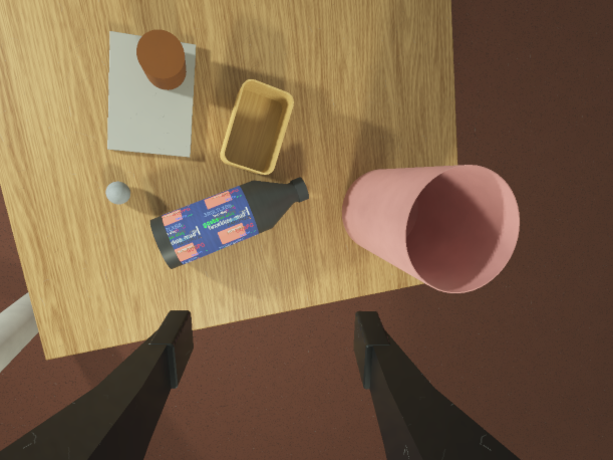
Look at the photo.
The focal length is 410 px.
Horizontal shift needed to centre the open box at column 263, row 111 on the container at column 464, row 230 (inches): 8.3
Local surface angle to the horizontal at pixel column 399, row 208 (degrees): 88
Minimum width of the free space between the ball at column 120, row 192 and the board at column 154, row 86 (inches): 1.5
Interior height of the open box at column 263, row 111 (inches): 2.3
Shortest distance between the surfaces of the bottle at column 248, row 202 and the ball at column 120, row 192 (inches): 1.4
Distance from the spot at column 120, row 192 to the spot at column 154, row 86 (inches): 5.2
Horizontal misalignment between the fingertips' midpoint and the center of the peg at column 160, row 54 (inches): 7.4
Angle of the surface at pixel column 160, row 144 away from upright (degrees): 90
